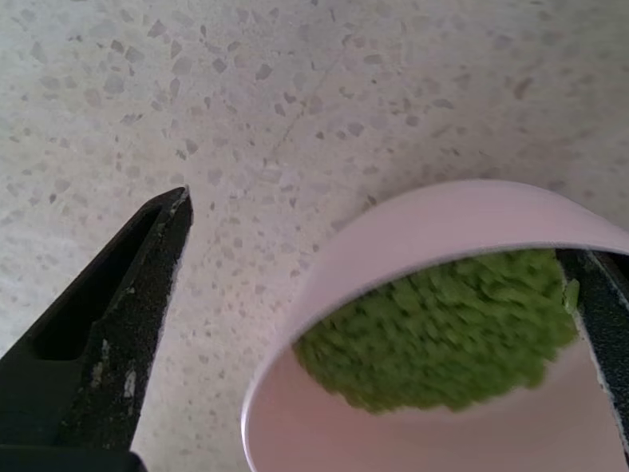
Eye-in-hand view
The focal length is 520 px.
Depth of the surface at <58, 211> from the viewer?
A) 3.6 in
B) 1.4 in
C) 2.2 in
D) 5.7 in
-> D
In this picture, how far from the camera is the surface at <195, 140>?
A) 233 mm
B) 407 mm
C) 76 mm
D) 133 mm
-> D
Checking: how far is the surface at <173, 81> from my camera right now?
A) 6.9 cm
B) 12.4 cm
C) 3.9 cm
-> B
